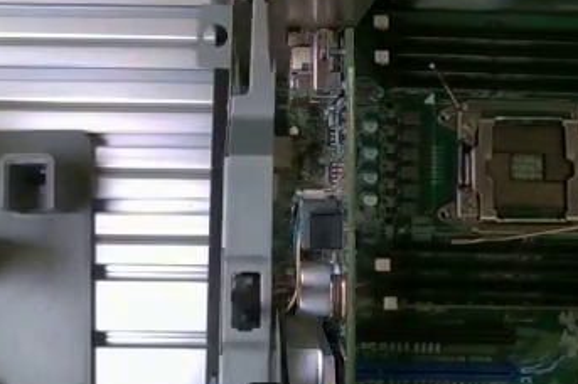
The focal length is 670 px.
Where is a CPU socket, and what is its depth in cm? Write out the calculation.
Position in the image: (526, 152)
Opposite edges: (525, 222), (528, 103)
Size in the image = √((528 - 525)² + (222 - 103)²) = 119 px
Physical size ≈ 6.9 cm
Distance = focal length · physical size / size in the image = 670 · 6.9 / 119 = 38.8 cm
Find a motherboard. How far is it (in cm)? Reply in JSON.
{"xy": [529, 223], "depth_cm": 37.5}
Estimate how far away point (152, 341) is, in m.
0.392
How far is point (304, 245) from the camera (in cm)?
17.1
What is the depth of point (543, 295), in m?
0.374
